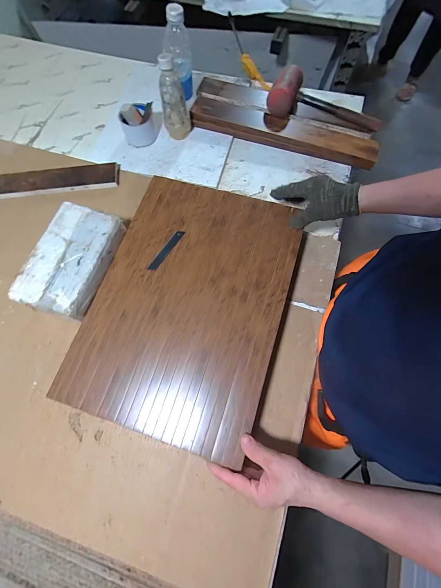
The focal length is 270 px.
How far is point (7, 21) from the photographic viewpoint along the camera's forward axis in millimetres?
960

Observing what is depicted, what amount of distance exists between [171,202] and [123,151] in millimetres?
260

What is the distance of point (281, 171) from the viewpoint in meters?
0.640

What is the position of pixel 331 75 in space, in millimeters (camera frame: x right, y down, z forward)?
(500, -989, 1202)

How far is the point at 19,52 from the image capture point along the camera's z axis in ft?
2.597

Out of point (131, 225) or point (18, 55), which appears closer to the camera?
point (131, 225)

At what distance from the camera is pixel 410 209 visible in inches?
17.45

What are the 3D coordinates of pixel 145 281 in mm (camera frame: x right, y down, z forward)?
(-137, -22, 488)

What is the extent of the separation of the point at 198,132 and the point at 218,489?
76.6cm

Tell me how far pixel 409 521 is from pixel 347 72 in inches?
51.27

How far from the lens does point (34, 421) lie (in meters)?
0.473

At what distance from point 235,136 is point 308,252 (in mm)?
363

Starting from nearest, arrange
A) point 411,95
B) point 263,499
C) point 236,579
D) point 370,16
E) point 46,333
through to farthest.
point 263,499 < point 236,579 < point 46,333 < point 370,16 < point 411,95

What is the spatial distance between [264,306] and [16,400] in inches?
18.97

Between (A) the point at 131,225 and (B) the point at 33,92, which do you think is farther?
(B) the point at 33,92

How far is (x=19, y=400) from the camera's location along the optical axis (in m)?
0.488

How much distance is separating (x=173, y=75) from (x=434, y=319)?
65.6 cm

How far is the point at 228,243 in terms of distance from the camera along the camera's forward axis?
50.3cm

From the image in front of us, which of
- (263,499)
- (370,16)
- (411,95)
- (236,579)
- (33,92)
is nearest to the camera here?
(263,499)

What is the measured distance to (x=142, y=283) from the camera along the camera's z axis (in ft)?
1.599

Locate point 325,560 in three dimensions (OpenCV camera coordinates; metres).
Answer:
(0.396, 1.012, 1.009)

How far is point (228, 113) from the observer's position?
64.6cm
